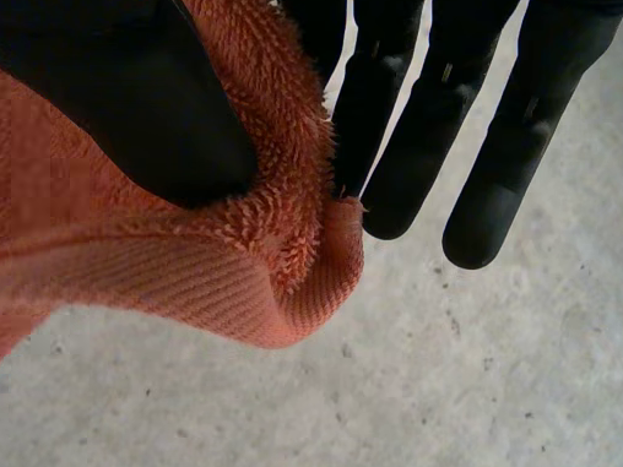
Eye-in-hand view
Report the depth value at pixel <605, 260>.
0.777 m

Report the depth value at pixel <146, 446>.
0.496 m

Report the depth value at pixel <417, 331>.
0.627 m

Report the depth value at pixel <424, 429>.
0.598 m

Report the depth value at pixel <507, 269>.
0.703 m

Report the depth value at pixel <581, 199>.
0.789 m

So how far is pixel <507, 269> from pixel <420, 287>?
0.155 m

